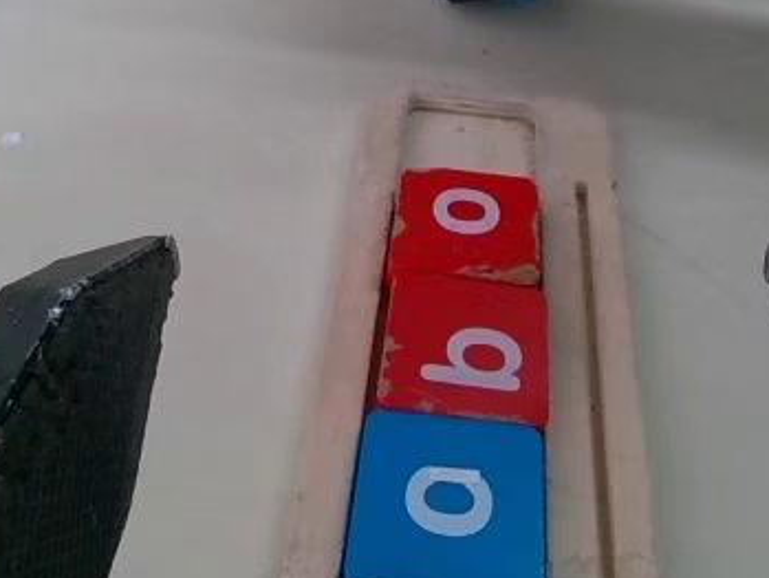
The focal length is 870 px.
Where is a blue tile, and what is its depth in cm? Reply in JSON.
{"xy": [450, 490], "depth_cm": 14.3}
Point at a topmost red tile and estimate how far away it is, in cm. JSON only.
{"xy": [466, 223], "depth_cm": 18.4}
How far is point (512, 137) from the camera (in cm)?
21.7
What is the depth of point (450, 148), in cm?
21.4
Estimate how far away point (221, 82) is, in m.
0.232
